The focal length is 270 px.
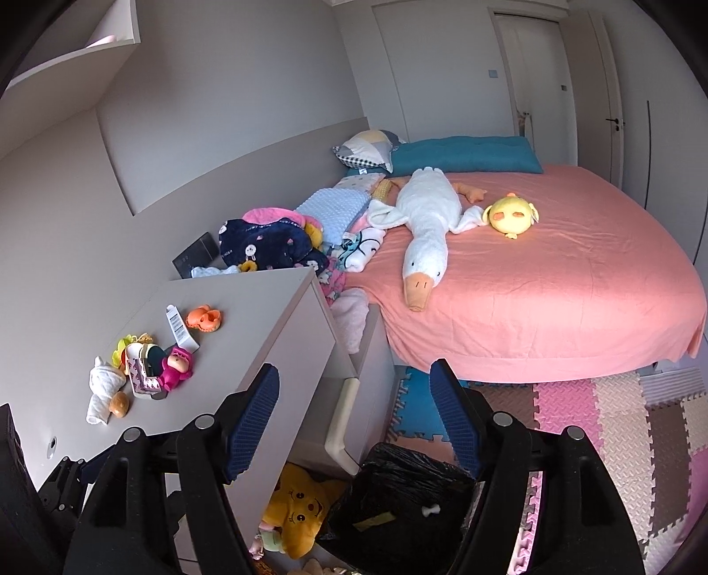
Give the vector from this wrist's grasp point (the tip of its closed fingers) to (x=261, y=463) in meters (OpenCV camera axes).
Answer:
(-0.131, 0.195, 0.183)

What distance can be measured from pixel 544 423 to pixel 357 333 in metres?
0.772

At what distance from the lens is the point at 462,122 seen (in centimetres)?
219.1

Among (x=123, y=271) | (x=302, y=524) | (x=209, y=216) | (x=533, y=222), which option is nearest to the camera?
(x=123, y=271)

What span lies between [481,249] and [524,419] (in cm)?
64.5

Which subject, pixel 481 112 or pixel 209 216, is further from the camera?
pixel 481 112

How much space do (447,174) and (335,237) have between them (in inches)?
44.21

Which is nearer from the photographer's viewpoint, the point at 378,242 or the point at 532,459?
the point at 532,459

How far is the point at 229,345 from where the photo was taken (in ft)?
1.162

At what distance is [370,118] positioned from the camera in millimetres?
2408

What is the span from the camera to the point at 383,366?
2.917 ft

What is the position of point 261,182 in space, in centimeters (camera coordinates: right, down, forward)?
(-39.0, -48.5, 102.1)

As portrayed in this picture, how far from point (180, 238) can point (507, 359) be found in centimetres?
112.6

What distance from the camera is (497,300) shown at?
71.6 centimetres

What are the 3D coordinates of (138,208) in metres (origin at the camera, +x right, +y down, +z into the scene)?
(-0.584, -0.241, 0.532)

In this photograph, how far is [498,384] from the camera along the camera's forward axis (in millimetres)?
928

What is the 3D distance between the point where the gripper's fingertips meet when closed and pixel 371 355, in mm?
648

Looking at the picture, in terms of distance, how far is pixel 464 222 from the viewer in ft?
3.184

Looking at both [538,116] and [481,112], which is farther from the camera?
[538,116]

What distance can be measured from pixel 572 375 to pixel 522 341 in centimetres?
33.6

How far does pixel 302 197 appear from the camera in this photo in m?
1.319

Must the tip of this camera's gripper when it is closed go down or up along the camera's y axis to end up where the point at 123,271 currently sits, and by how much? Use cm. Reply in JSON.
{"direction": "up", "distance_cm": 10.4}

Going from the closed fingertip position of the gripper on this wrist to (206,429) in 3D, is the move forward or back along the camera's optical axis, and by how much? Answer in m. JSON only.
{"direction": "back", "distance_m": 0.060}

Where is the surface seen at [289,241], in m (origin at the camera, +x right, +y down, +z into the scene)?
(-0.171, -0.147, 0.687)

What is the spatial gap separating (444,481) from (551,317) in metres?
0.588

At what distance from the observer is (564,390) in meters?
0.790

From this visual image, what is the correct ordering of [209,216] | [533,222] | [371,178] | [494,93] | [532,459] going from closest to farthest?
[532,459] < [209,216] < [533,222] < [371,178] < [494,93]
